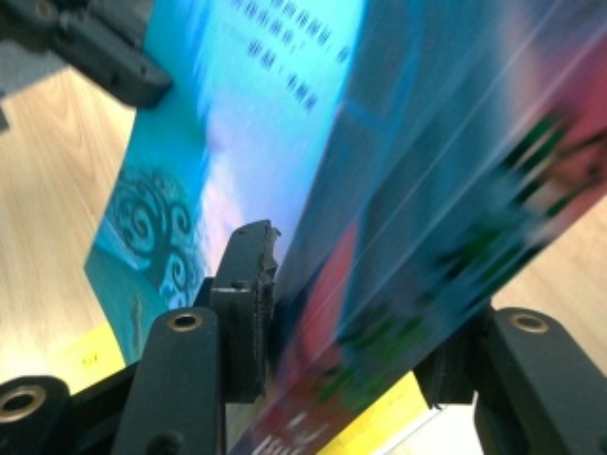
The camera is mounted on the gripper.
Seen from the camera, the surface at (x=55, y=211) lies at a depth of 30.8 cm.
Seen from the camera, the surface at (x=532, y=340) lies at a depth of 6.5 cm.
Seen from the camera, the surface at (x=141, y=186) lies at a depth of 19.4 cm.
Seen from the camera, the surface at (x=150, y=143) lies at a depth of 18.3 cm.
Seen from the camera, the surface at (x=217, y=327) lies at a depth of 6.9 cm.
Seen from the camera, the surface at (x=6, y=357) lies at a depth of 26.0 cm.
A string stretched from the surface at (x=532, y=340) to the surface at (x=217, y=327) would measure 5.1 cm.
